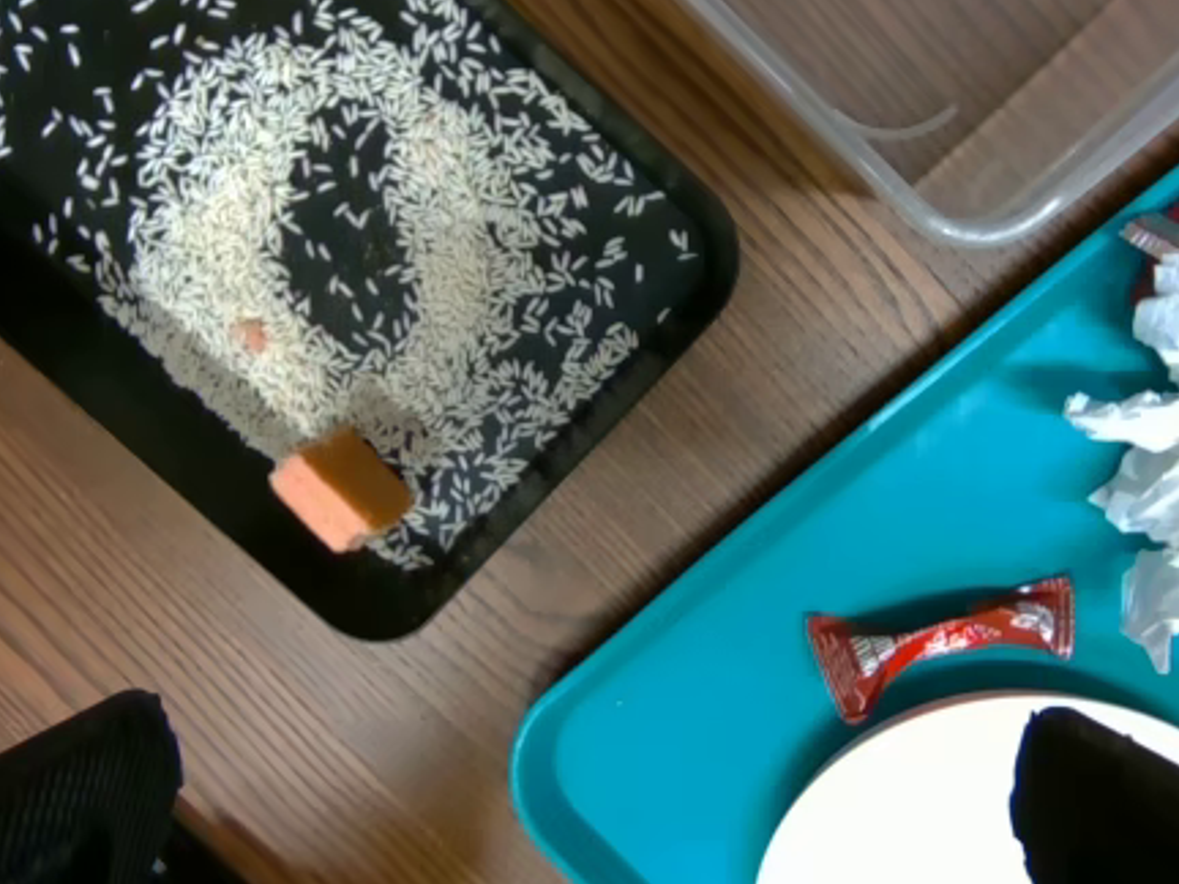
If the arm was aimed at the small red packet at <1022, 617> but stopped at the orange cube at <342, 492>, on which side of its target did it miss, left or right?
left
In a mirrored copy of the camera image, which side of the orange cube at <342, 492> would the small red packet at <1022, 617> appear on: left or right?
left
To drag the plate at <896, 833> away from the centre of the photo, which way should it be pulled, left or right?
right
